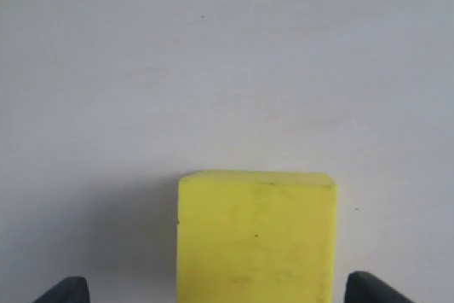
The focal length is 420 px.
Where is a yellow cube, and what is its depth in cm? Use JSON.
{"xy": [256, 230], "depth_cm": 15.8}
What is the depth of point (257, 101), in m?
0.215
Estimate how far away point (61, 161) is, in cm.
24.0
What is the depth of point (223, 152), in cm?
22.1
